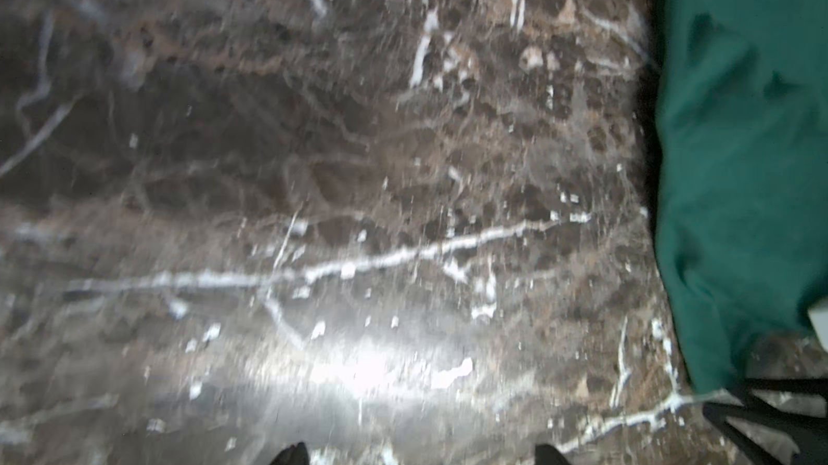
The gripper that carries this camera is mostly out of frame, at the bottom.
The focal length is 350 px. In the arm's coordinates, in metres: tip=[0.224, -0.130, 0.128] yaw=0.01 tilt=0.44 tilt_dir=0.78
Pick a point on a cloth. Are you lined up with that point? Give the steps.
Cloth: at (790, 58)
Going straight down, the gripper lands at: (347, 322)
Error right in the image ~ 0.315 m
Error up in the image ~ 0.159 m
Image right, in the arm's axes = (cos(yaw), sin(yaw)) = (cos(0.01), sin(0.01)) = (1.000, 0.010)
Image up, in the arm's axes = (-sin(yaw), cos(yaw)) = (-0.010, 1.000)
Move = error right * image right + error up * image up = 0.315 * (1.000, 0.010) + 0.159 * (-0.010, 1.000) = (0.313, 0.162) m
Goal = tip + move = (0.224, -0.130) + (0.313, 0.162) = (0.537, 0.032) m
Length of the move = sqrt(0.313**2 + 0.162**2) = 0.352 m
Lined up (within 0.02 m)? 0.352 >= 0.02, so no
